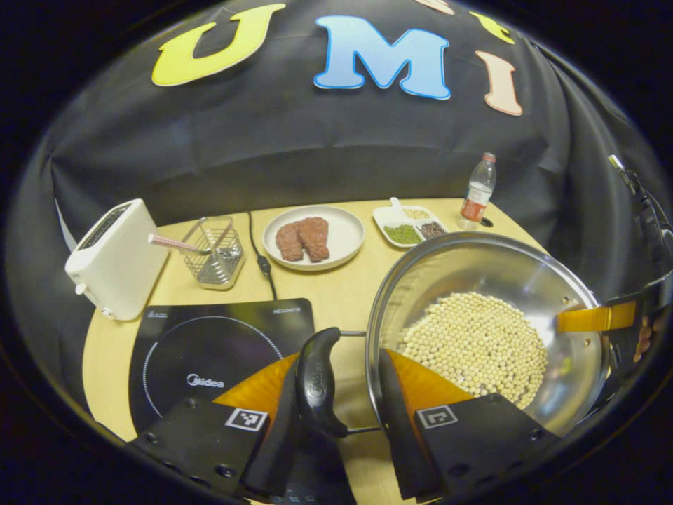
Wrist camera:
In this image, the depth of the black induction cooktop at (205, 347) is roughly 0.221 m.
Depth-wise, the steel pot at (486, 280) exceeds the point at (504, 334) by 0.044 m.
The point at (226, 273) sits 0.348 m from the camera.
